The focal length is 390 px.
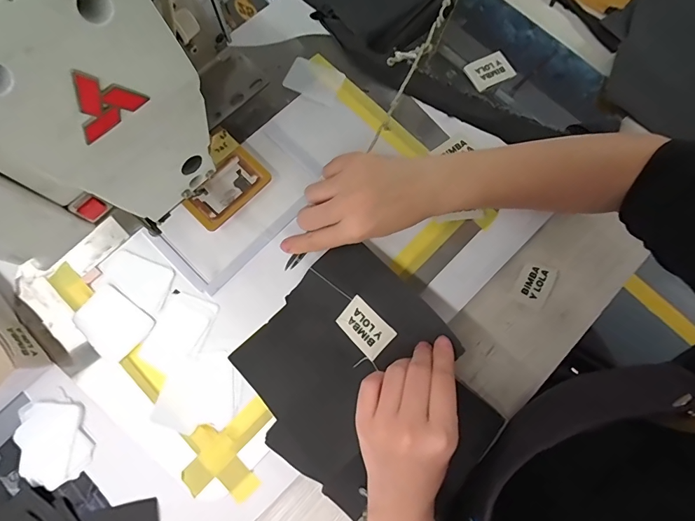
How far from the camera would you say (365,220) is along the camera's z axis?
1.011ft

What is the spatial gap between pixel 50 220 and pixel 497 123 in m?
0.407

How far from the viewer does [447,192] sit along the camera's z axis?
33.4 centimetres

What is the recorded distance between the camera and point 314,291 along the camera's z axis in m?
0.363

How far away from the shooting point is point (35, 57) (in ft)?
0.529

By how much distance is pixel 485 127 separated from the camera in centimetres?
42.0

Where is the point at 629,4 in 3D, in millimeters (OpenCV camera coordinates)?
(328, -297, 453)

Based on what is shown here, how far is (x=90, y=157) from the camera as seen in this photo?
209 millimetres

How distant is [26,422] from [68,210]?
0.758 feet

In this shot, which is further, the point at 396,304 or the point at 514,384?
the point at 514,384

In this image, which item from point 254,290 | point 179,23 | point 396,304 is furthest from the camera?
point 254,290

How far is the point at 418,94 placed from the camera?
0.426 meters

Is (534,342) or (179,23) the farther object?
(534,342)

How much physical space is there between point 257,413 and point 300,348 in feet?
0.221

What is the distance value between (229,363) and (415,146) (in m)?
0.286

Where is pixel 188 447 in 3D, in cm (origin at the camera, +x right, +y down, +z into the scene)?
(-13.9, 16.3, 34.3)

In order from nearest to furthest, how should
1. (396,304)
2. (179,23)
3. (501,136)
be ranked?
(179,23) → (396,304) → (501,136)

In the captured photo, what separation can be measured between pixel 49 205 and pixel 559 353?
435 mm

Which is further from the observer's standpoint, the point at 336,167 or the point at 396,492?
the point at 336,167

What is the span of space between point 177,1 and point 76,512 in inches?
17.08

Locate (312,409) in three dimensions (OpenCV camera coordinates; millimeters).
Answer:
(-30, 132, 347)

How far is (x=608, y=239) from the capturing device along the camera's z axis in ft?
1.367

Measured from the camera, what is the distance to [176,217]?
388 millimetres
